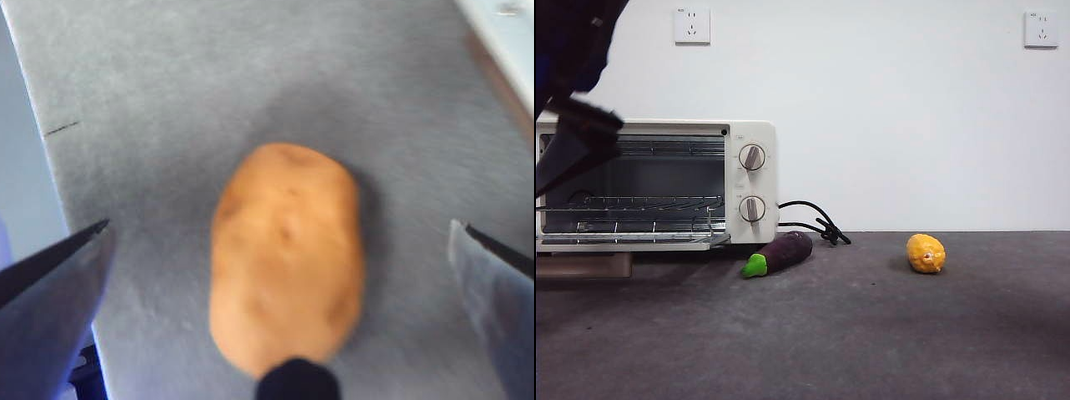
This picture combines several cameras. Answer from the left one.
* **forward gripper travel left to the potato at [287, 252] (metres):** 0.035
* **the potato at [287, 252] in-plane gripper correction (metres; use signs: + is right and up):** (-0.002, -0.031)
